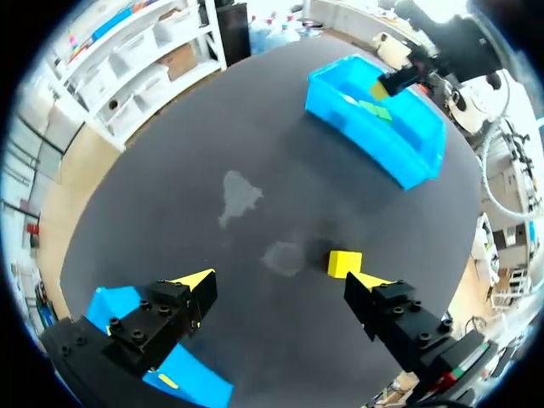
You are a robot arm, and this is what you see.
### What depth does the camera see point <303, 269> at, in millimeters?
210 millimeters

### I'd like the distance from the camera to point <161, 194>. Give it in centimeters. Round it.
22 centimeters

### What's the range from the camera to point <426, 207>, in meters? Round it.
0.24 meters

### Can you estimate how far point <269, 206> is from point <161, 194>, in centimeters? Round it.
17 centimeters

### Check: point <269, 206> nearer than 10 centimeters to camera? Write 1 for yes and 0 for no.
0

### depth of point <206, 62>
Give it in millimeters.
1064 millimeters

